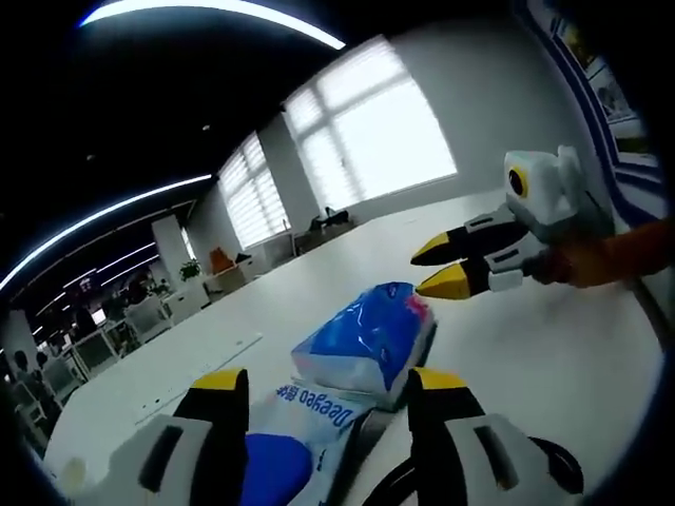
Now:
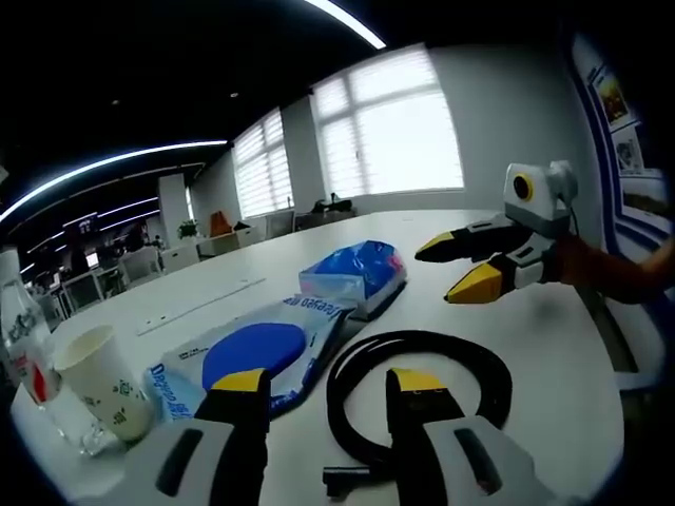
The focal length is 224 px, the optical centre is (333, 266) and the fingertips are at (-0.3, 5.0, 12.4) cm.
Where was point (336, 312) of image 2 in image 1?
[348, 422]
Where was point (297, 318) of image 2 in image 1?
[297, 425]
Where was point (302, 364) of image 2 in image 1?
[307, 496]
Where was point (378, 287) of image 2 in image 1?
[401, 361]
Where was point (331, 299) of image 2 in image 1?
[339, 393]
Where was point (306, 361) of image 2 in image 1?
[315, 497]
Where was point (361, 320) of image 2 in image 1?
[384, 412]
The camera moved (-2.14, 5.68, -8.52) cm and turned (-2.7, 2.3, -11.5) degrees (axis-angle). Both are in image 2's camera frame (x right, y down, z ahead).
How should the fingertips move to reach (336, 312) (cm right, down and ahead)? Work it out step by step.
Match in image 1: (348, 422)
Lens distortion: too large to triangulate
Depth ≈ 22.2 cm
Right of the camera = (x - centre x) * depth / focal length = (336 - 333) * 22.2 / 224 = 0.3 cm
Down from the camera = (y - centre y) * depth / focal length = (312 - 266) * 22.2 / 224 = 4.6 cm
Offset = (right, down, depth) - fingertips = (0.3, 4.6, 22.2) - (-0.3, 5.0, 12.4) = (0.6, -0.4, 9.8) cm
Is that point where the fingertips would close? no
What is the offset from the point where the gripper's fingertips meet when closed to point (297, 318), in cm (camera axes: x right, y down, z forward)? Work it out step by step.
Match in image 1: (297, 425)
Lens distortion: too large to triangulate
Depth ≈ 24.0 cm
Right of the camera ≈ -4.0 cm
Down from the camera ≈ 5.8 cm
Offset = (right, down, depth) - fingertips = (-4.0, 5.8, 24.0) - (-0.3, 5.0, 12.4) = (-3.7, 0.8, 11.6) cm
Is that point where the fingertips would close? no
